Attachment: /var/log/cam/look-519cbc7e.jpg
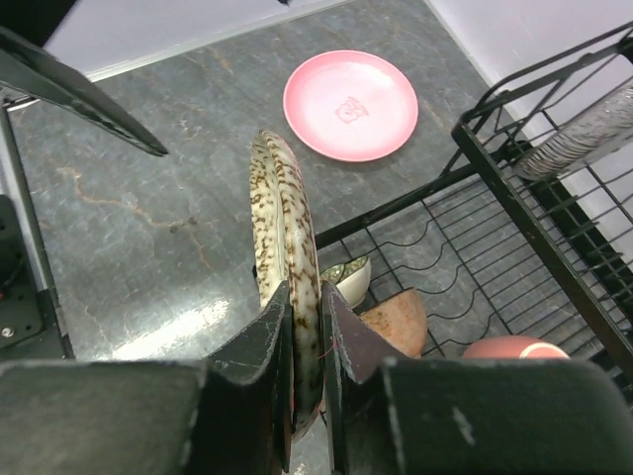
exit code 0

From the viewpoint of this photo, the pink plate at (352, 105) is 23.4 inches away.
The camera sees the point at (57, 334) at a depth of 18.1 inches.
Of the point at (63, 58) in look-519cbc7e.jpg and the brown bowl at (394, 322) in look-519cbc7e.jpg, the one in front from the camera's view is the brown bowl at (394, 322) in look-519cbc7e.jpg.
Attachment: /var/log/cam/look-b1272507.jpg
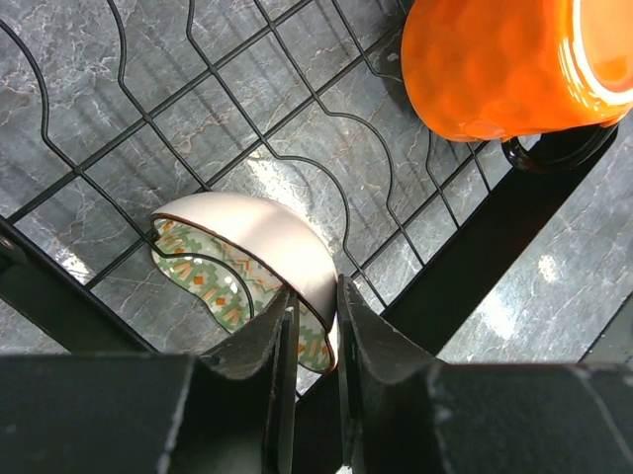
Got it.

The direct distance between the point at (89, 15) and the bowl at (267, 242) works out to 5.1 inches.
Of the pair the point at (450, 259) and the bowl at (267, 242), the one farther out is the point at (450, 259).
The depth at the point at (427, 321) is 8.2 inches.
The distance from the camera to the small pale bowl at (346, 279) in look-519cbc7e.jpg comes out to 16.2 inches.
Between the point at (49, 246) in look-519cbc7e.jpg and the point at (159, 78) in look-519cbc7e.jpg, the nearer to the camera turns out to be the point at (49, 246) in look-519cbc7e.jpg.
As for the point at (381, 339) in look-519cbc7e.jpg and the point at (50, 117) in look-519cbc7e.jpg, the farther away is the point at (50, 117) in look-519cbc7e.jpg.
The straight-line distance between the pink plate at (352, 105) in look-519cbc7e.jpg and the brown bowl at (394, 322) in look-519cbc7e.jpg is 14.6 inches.
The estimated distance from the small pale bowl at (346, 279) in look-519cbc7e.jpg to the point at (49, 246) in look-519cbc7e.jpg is 15.4 inches.
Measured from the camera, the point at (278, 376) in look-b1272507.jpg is 2.9 inches away.
